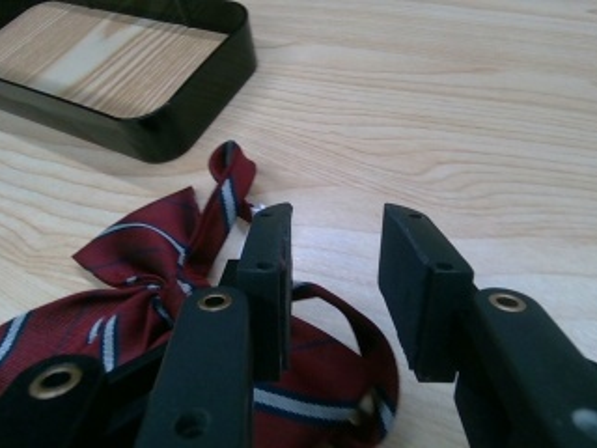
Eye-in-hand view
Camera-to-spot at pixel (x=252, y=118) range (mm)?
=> 212
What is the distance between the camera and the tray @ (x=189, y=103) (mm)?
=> 192
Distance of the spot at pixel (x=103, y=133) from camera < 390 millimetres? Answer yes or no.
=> yes
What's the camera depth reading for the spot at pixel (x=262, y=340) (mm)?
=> 78
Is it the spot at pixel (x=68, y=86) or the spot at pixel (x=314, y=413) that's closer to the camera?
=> spot at pixel (x=314, y=413)
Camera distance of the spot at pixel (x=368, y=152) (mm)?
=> 189
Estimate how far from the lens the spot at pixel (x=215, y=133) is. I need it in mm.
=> 210
